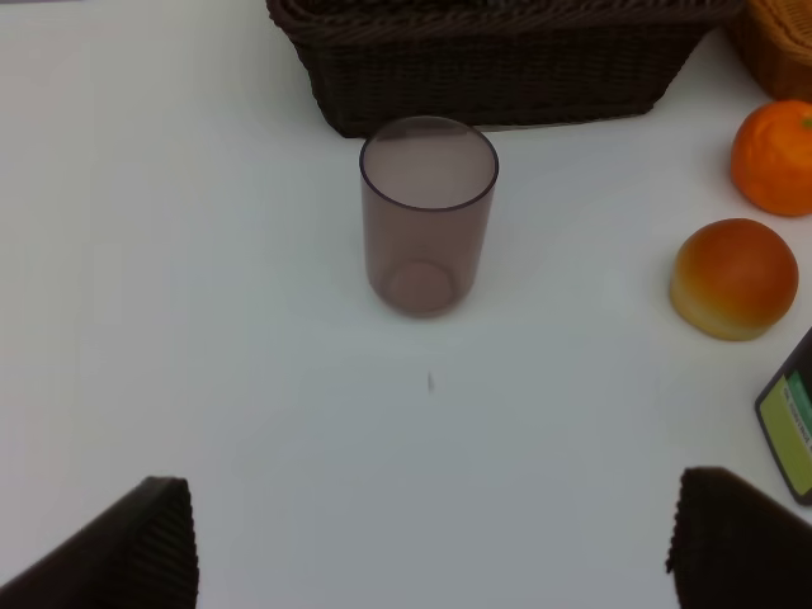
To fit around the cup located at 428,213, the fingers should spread 6.4 cm.
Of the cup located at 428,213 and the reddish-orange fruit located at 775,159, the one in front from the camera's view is the cup.
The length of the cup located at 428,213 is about 10.6 cm.
